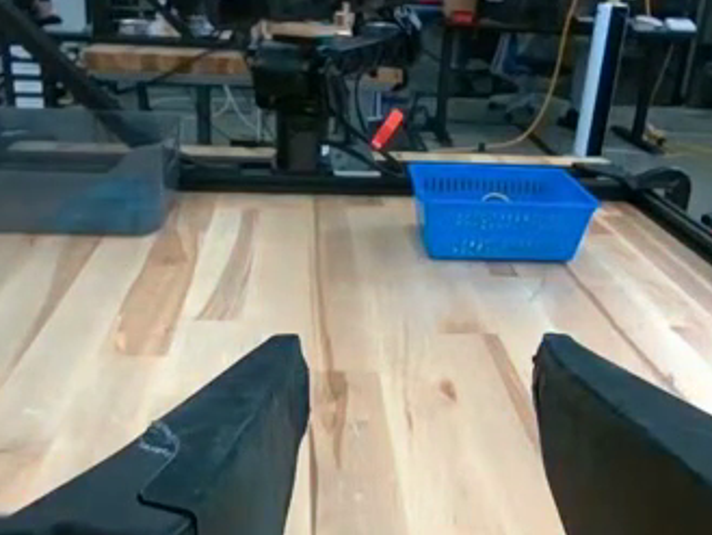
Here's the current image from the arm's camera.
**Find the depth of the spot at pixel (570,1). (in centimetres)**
about 356.0 cm

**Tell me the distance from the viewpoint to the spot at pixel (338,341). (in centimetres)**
about 46.8 cm

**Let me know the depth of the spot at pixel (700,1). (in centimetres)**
about 477.7 cm

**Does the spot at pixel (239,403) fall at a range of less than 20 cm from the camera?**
yes

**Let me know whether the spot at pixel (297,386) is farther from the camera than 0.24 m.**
no

